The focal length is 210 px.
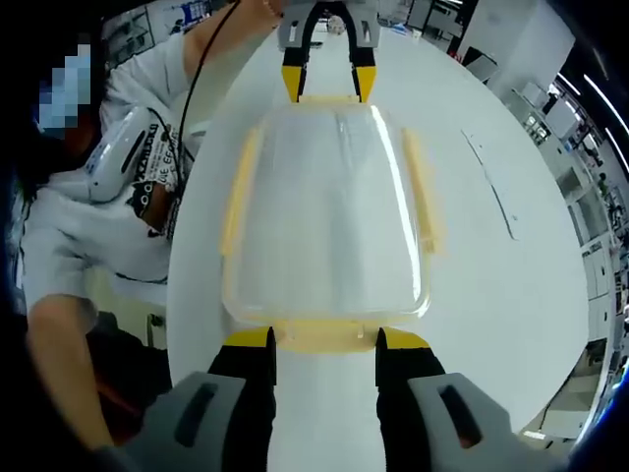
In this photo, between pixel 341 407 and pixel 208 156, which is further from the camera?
pixel 208 156

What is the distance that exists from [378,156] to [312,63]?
19.02 inches

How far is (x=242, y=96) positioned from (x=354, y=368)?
1.774ft

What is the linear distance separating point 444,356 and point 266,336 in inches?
9.28

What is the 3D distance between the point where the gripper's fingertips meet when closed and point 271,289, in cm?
8.4

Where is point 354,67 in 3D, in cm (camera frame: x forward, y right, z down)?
(15.0, 2.8, -16.9)

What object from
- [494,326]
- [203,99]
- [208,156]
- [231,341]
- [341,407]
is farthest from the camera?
[203,99]

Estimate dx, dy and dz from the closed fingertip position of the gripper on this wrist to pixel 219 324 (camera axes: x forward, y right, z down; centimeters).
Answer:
(7.4, -13.3, 4.2)

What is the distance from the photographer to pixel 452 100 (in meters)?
0.450

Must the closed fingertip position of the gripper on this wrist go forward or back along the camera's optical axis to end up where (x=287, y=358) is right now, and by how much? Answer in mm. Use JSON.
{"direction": "forward", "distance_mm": 67}

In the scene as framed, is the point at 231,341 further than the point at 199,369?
No

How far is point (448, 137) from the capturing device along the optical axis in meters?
0.359

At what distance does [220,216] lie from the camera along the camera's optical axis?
249 mm

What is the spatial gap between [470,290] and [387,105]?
399 millimetres

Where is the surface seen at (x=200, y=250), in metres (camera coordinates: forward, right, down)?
(0.231, -0.160, 0.014)

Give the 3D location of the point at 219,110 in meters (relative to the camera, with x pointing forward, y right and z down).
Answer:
(0.339, -0.229, -0.277)

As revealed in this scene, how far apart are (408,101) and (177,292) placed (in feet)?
1.943

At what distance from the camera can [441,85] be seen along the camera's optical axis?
494 mm

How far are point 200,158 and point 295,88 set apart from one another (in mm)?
219

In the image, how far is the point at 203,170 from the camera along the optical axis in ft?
0.907

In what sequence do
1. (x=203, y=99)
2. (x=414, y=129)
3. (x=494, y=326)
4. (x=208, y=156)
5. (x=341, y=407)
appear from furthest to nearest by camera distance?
(x=203, y=99) → (x=414, y=129) → (x=208, y=156) → (x=494, y=326) → (x=341, y=407)

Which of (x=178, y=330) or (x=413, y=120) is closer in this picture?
(x=178, y=330)

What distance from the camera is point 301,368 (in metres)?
0.192

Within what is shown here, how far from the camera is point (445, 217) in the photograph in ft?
0.908

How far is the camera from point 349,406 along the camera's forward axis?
17.7 centimetres

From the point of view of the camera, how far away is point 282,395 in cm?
17.7

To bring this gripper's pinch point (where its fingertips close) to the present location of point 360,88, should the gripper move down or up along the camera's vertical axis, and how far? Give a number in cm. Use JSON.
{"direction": "up", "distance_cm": 20.5}
